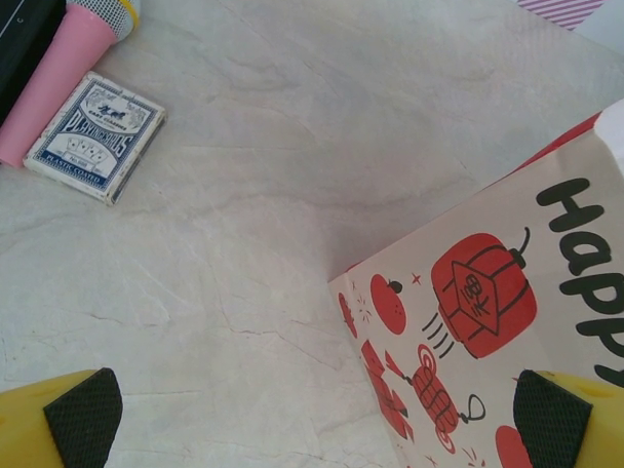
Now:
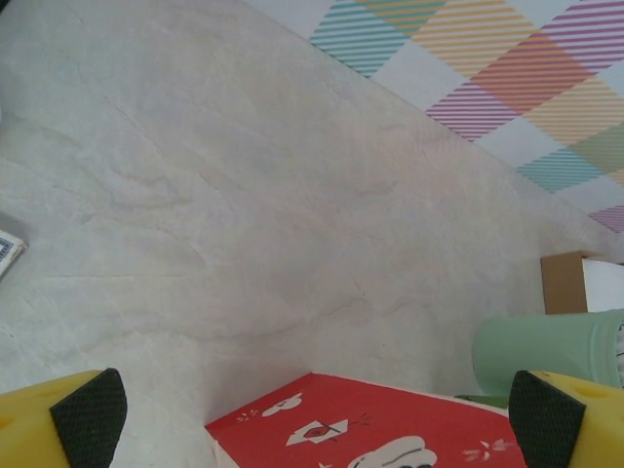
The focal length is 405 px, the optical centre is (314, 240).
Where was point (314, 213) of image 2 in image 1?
[413, 98]
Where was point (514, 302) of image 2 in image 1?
out of view
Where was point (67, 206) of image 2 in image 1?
[194, 89]
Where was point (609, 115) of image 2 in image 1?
out of view
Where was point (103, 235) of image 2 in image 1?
[225, 113]
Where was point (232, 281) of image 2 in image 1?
[342, 156]
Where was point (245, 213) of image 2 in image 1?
[348, 96]
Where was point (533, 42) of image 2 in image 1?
out of view
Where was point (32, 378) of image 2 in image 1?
[179, 228]
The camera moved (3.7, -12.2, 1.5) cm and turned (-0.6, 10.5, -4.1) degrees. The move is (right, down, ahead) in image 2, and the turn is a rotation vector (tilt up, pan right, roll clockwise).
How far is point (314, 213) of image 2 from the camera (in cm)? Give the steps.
Same point in image 1: (413, 98)
Lens distortion: small
With the camera's turn undone = (413, 98) rotated by (0.6, -10.5, 4.1) degrees = (347, 102)
Shift in y = 102 − 213 = -111 px
Pixels from centre = 102 − 240 = -138 px
Depth = (focal length × move down − pixels from centre × move ahead) ÷ shift = (405 × (-12.2) − (-138) × 1.5) ÷ (-111) = (-4941 − (-207)) ÷ (-111) = -4734 ÷ (-111) = 42.6 cm
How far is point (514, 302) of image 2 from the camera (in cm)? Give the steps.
Same point in image 1: out of view, so can't triangulate
Depth ≈ 53.3 cm
